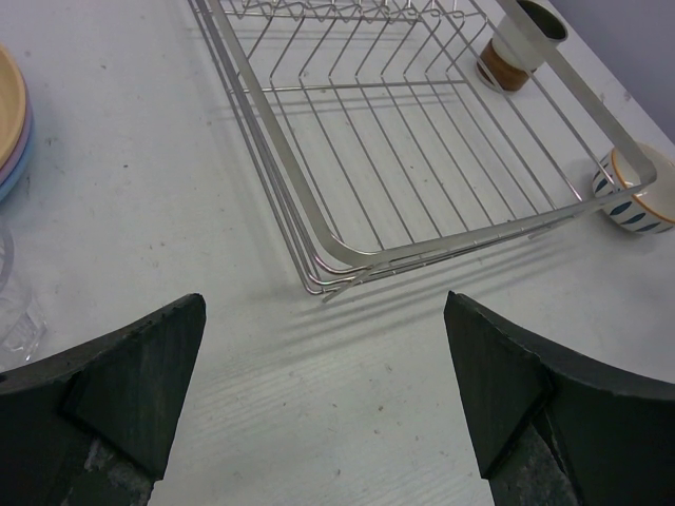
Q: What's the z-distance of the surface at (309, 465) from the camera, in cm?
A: Looks like 25.3 centimeters.
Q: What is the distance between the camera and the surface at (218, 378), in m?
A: It's roughly 0.261 meters from the lens.
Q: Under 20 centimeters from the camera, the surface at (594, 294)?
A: no
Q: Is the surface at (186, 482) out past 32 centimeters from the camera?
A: no
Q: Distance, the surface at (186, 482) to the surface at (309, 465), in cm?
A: I'd say 7.2 centimeters.
